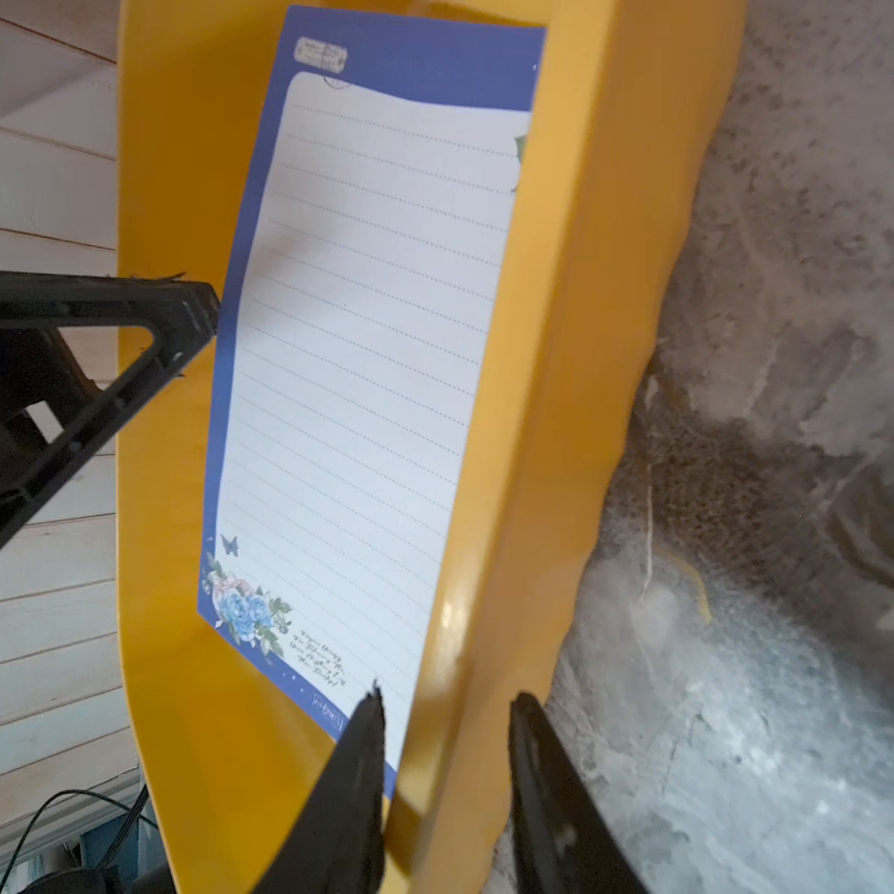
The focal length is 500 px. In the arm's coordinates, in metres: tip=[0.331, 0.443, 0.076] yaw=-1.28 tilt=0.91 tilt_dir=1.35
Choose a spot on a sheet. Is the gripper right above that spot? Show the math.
Sheet: at (367, 349)
Where the gripper would land: (612, 636)
Gap right in the picture ≈ -0.076 m
Gap up in the picture ≈ 0.074 m
Picture right, in the arm's axes = (cos(yaw), sin(yaw)) = (cos(-1.28), sin(-1.28)) = (0.287, -0.958)
Picture up, in the arm's axes = (-sin(yaw), cos(yaw)) = (0.958, 0.287)
Move = gap right × picture right + gap up × picture up = -0.076 × (0.287, -0.958) + 0.074 × (0.958, 0.287) = (0.049, 0.094) m
New position = tip + move = (0.331, 0.443) + (0.049, 0.094) = (0.380, 0.537) m
Length of the move = √(0.049² + 0.094²) = 0.106 m
Lined up (within 0.02 m)? 0.106 ≥ 0.02, so no
